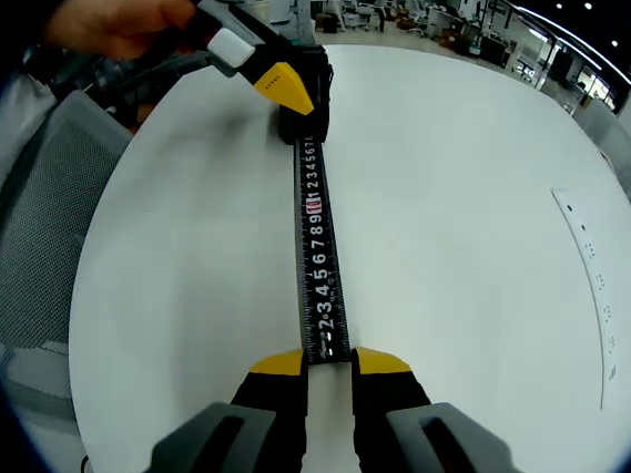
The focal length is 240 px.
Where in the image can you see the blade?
[316, 244]

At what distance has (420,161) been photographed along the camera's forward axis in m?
0.194

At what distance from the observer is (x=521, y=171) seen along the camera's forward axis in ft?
0.625

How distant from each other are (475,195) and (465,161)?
0.046 metres

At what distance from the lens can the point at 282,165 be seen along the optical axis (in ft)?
0.648

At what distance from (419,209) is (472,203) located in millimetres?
56

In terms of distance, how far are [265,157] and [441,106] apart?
0.240 metres

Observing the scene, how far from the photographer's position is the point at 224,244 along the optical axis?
0.164 metres

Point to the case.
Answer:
(321, 119)

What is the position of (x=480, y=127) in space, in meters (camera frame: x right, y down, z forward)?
(0.212, -0.145, 0.227)

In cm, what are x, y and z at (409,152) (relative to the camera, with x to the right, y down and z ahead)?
(8.8, -8.1, 20.0)

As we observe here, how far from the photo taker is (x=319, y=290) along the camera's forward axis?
0.416 feet

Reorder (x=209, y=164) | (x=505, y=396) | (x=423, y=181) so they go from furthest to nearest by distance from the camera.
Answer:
(x=209, y=164) > (x=423, y=181) > (x=505, y=396)

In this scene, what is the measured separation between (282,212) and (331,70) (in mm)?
133

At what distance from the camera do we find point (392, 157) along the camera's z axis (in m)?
0.196

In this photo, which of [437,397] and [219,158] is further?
[219,158]

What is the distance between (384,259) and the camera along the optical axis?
0.151m

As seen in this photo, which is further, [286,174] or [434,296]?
[286,174]

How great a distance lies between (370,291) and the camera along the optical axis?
0.463 feet
